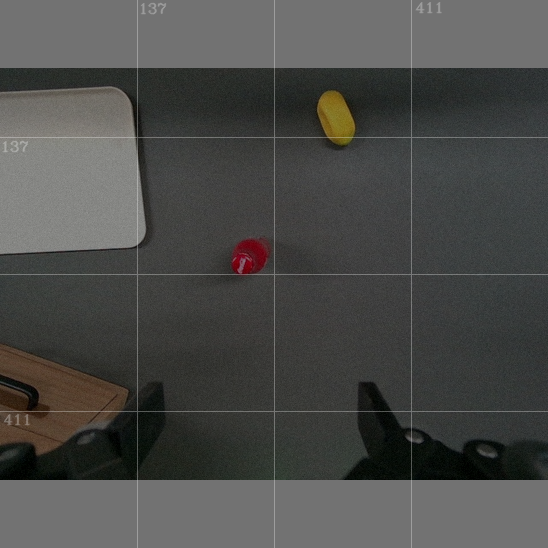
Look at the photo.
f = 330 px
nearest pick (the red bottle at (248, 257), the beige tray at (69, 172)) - the red bottle
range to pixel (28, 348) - 63.8 centimeters
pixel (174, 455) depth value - 67.3 centimeters
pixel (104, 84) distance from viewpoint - 55.4 centimeters
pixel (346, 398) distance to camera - 64.9 centimeters
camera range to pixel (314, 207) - 58.6 centimeters
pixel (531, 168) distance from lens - 57.3 centimeters
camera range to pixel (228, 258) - 60.4 centimeters
